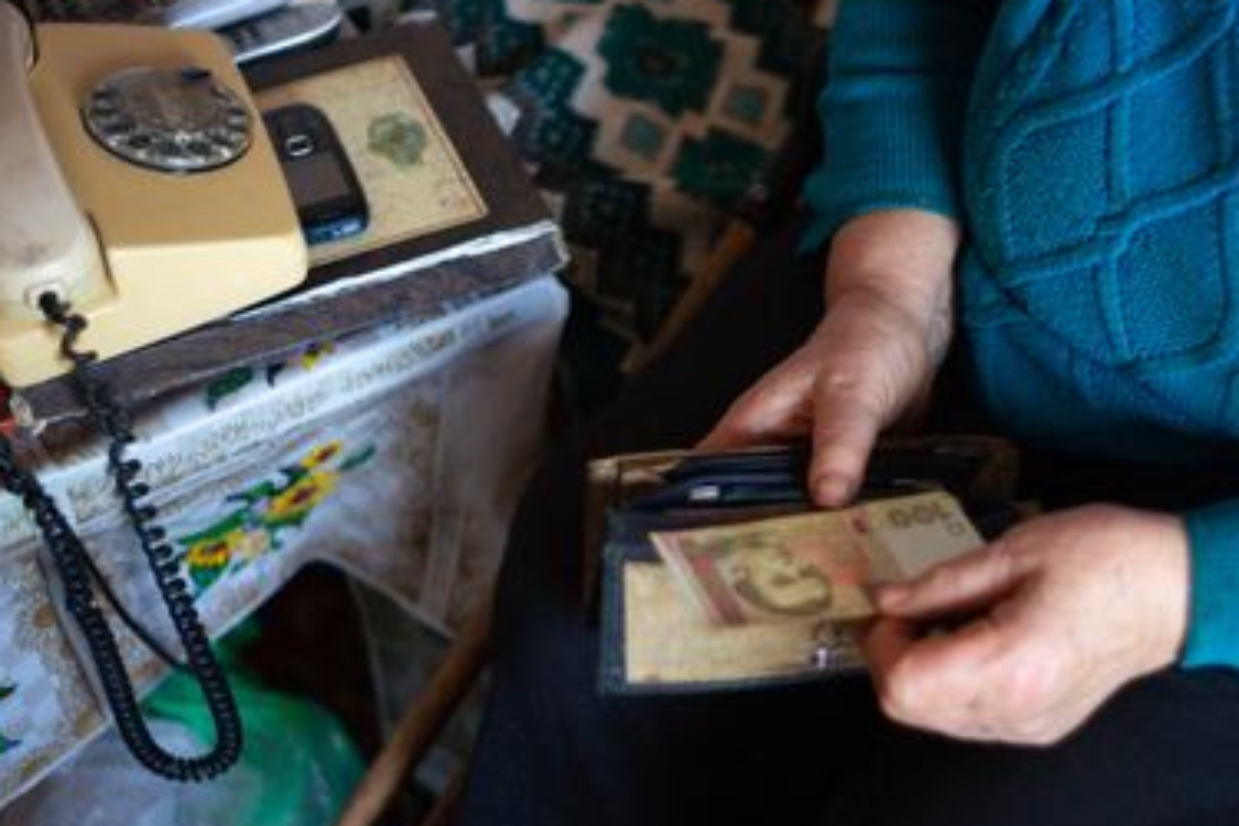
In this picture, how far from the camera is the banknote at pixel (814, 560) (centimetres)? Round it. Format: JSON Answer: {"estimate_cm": 108}
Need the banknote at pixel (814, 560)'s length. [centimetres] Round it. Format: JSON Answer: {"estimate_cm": 13}
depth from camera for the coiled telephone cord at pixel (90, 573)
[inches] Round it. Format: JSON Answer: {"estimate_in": 48}
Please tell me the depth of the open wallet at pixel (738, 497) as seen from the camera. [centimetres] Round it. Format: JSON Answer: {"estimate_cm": 111}
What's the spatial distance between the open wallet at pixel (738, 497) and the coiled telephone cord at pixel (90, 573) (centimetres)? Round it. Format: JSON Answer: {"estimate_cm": 33}
